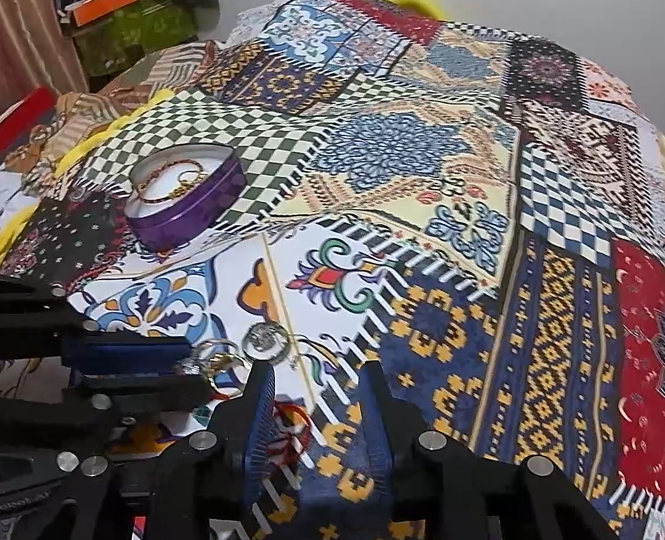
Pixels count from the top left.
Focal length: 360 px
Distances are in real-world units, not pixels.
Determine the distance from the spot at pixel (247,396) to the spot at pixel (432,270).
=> approximately 12.9 cm
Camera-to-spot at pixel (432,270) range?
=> approximately 19.1 cm
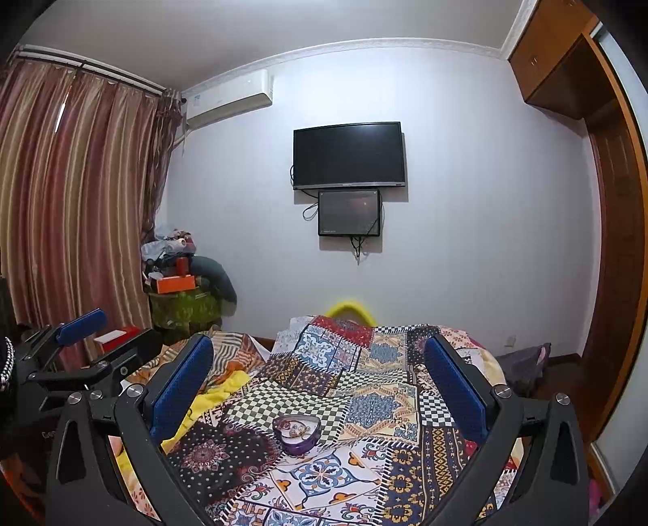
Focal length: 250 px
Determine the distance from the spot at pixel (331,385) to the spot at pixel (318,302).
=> approximately 105.4 cm
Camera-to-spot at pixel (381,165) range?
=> approximately 140.7 cm
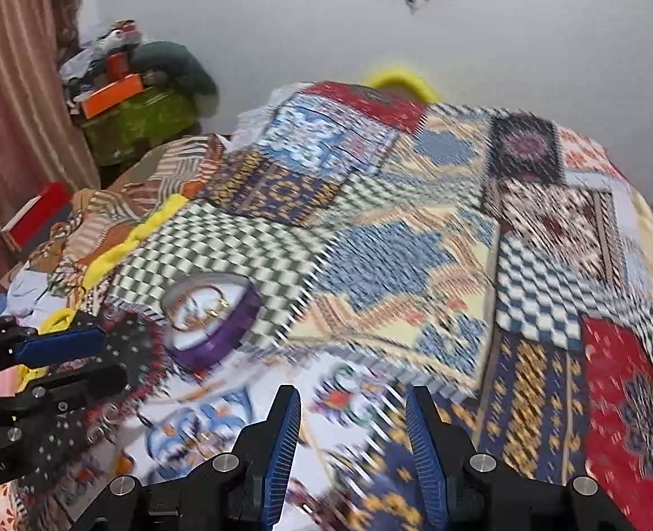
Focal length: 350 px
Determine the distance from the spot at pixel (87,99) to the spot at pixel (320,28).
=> approximately 99.6 cm
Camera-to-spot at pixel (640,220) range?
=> approximately 39.0 cm
